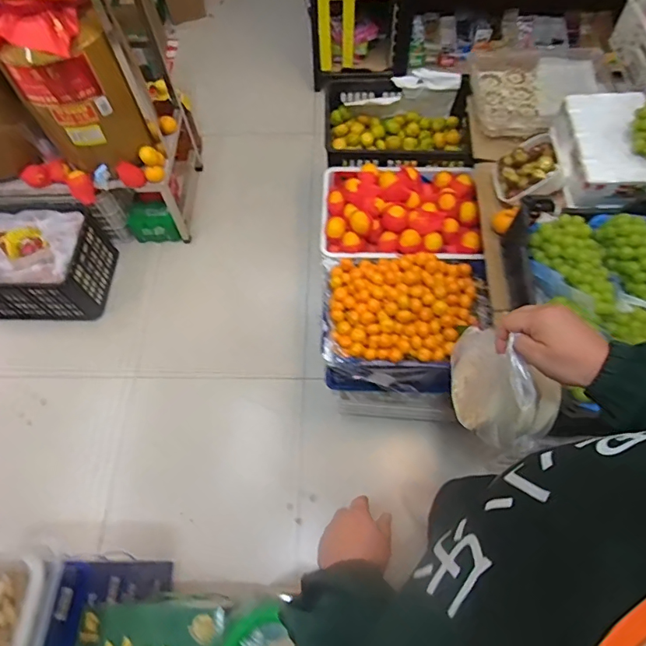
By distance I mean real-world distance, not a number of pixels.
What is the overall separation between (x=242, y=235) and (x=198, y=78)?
47.60 inches

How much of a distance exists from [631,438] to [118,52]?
1.510 metres

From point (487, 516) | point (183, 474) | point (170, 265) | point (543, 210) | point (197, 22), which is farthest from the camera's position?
point (197, 22)

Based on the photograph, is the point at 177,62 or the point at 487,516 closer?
the point at 487,516

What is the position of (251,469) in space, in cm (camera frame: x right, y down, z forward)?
(-22.5, 46.3, 146.3)

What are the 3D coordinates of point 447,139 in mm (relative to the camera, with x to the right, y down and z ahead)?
(435, -642, 1624)

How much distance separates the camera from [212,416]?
4.944ft

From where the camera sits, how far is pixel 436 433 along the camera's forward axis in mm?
1482

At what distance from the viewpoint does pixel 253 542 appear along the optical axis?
1389 millimetres

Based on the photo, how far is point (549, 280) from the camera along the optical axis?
102.2cm

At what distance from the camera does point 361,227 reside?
1282 mm

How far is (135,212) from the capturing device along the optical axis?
1762 mm

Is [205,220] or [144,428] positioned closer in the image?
[144,428]

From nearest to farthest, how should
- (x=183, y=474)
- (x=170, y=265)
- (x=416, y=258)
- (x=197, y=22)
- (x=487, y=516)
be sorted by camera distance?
(x=487, y=516)
(x=416, y=258)
(x=183, y=474)
(x=170, y=265)
(x=197, y=22)

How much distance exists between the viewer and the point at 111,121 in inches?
54.55

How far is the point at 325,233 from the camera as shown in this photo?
1337mm

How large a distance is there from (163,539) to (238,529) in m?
0.225

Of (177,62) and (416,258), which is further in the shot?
(177,62)

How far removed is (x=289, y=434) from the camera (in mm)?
1525

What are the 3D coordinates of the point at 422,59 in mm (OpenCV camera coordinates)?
(437, -1159, 2039)

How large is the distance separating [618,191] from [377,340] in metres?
0.662

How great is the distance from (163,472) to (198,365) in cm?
41.8

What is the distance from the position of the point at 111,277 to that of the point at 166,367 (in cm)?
43.5
